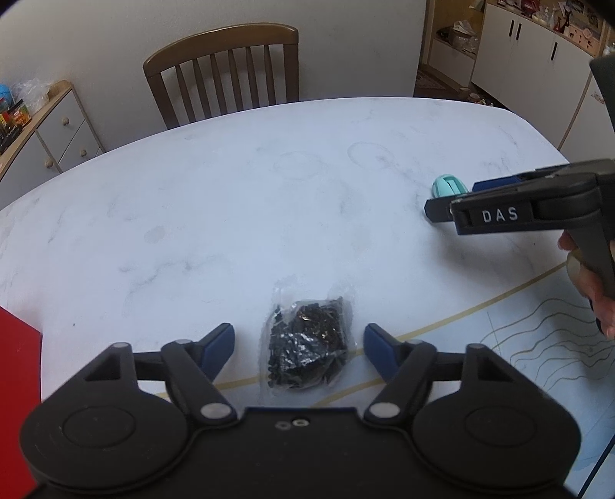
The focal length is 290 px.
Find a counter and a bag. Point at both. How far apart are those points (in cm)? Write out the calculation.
Counter: pixel (269, 199), depth ≈ 23.2 cm
Bag: pixel (307, 348), depth ≈ 13.2 cm
Gap across the image ≈ 9.7 cm
Depth gap = 23.2 − 13.2 = 10.0 cm
Distance = √(gap across the image² + depth gap²) = √(9.7² + 10.0²) = 13.9 cm
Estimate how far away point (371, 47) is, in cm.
81.0
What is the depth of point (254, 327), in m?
0.174
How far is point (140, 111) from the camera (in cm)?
78.6
